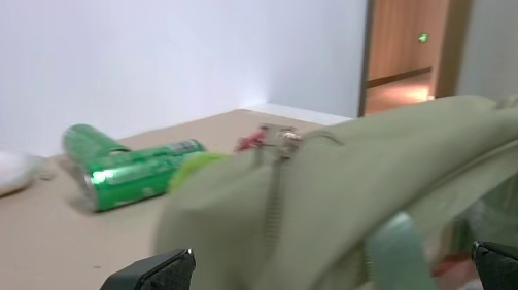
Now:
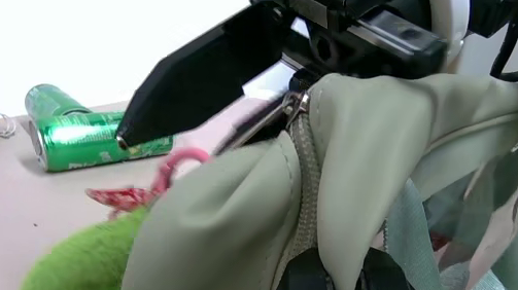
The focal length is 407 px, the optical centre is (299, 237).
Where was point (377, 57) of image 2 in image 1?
moved
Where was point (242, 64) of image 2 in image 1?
moved
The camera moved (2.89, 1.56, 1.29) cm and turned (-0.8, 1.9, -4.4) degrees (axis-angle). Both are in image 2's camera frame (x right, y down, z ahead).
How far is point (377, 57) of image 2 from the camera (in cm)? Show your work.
Same point in image 1: it moved, so can't triangulate
Depth ~ 12.9 cm
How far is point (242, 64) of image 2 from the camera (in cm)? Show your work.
Same point in image 1: it moved, so can't triangulate
Depth ~ 15.9 cm
